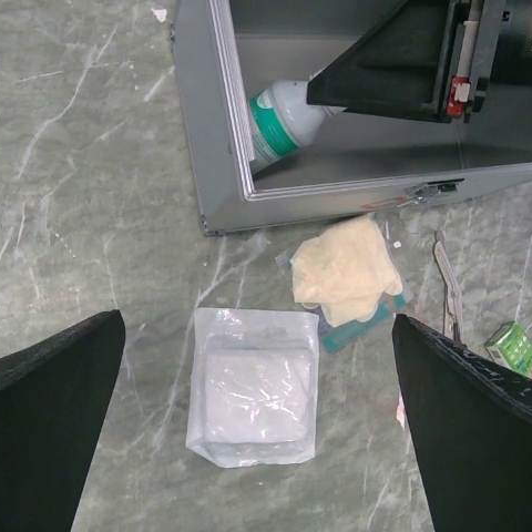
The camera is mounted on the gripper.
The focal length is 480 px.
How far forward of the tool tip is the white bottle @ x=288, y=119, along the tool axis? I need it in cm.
Roughly 17.7 centimeters ahead of the tips.

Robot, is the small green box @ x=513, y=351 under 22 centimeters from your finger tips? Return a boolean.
false

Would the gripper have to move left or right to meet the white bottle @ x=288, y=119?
right

